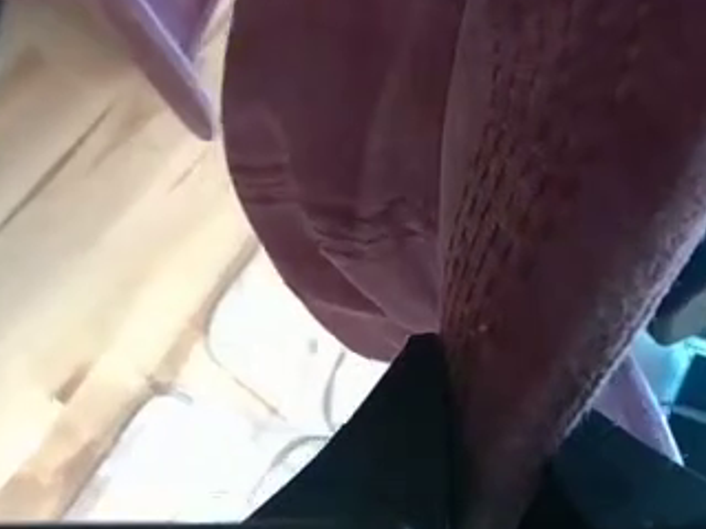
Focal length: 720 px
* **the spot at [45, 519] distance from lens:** 37cm
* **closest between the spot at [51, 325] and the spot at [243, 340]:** The spot at [51, 325]
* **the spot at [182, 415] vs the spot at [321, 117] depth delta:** 30cm
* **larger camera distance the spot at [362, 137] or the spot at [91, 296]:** The spot at [91, 296]
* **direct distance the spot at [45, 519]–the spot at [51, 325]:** 10cm
